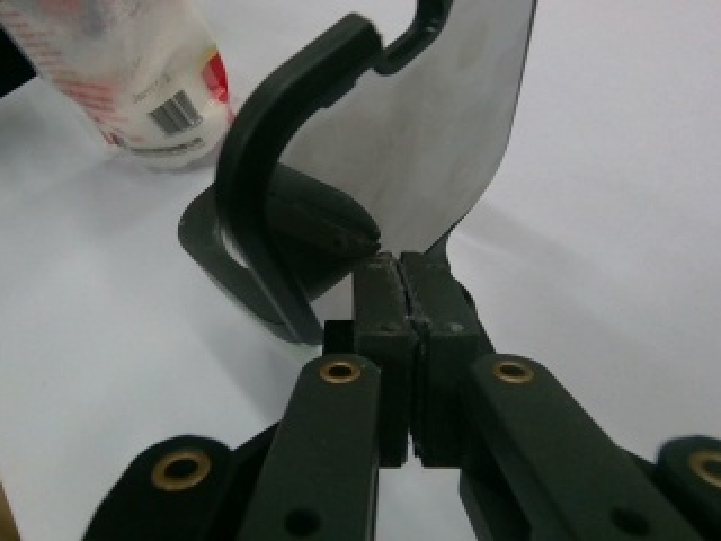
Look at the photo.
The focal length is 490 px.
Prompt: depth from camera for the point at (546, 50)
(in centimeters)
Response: 30.3 centimeters.

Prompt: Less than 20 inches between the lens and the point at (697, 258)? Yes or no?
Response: Yes.

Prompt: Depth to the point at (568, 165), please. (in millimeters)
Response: 249 millimeters.

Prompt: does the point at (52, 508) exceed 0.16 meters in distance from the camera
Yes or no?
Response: Yes.

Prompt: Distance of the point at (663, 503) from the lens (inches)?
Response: 1.9 inches.

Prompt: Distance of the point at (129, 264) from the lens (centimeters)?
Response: 28.6 centimeters.

